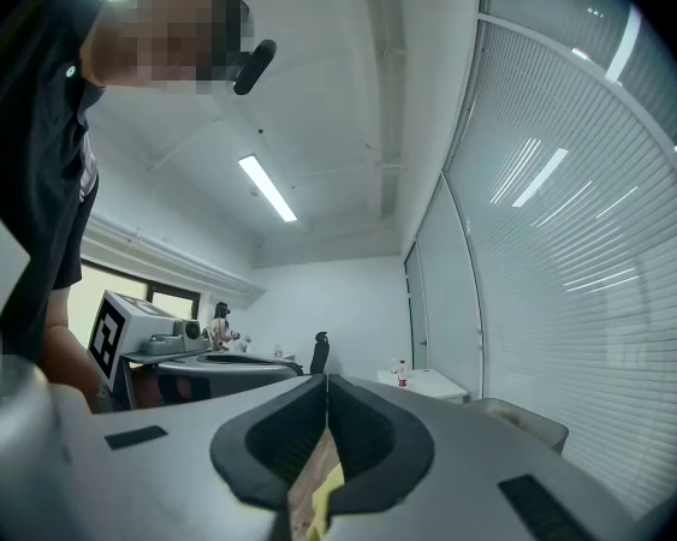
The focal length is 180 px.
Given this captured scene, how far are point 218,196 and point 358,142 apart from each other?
2378mm

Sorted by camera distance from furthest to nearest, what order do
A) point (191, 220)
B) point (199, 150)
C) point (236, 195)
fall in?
point (236, 195) > point (191, 220) > point (199, 150)

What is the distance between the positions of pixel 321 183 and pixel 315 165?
36.4 centimetres

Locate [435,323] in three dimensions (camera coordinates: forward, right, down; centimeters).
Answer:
(170.5, 100.3, 53.4)

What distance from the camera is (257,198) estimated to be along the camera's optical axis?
287.8 cm

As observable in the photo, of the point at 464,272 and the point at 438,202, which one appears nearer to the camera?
the point at 464,272

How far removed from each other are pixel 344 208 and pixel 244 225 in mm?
2076

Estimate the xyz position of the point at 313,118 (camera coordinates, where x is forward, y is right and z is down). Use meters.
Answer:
(1.824, -0.272, -1.816)

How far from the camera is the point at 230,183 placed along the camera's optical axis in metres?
2.446

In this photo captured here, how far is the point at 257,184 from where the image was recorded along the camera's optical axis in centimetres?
193.4

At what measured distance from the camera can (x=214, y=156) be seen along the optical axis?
1.963m

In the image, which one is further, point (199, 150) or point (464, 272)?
point (199, 150)

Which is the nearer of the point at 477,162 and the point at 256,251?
the point at 477,162

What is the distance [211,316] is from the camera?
2.574 m

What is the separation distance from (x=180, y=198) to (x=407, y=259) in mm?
3672

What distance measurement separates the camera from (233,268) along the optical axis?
313.1cm

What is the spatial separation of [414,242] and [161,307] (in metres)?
3.865

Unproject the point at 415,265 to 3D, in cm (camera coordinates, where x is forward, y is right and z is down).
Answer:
(252.0, 110.2, -8.6)

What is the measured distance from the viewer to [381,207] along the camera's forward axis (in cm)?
353.4

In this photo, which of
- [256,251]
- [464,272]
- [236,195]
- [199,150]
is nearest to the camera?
[464,272]

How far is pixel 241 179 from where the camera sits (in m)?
2.433

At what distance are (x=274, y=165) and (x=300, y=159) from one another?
14.91 inches

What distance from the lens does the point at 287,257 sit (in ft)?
12.059
